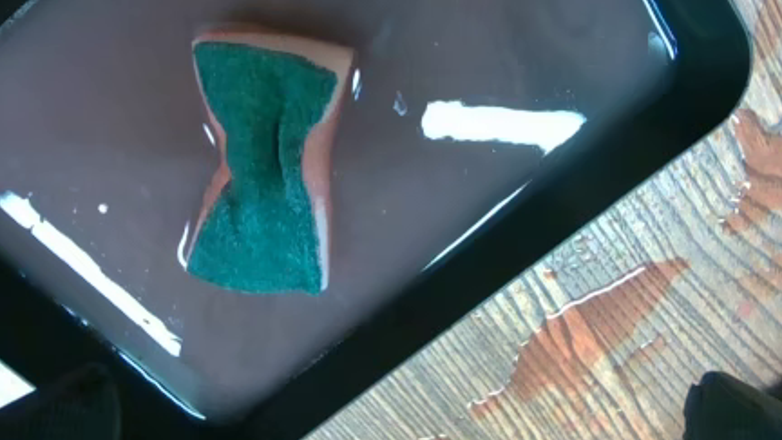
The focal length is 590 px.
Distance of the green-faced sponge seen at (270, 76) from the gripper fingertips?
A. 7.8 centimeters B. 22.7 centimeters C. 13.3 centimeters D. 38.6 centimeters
C
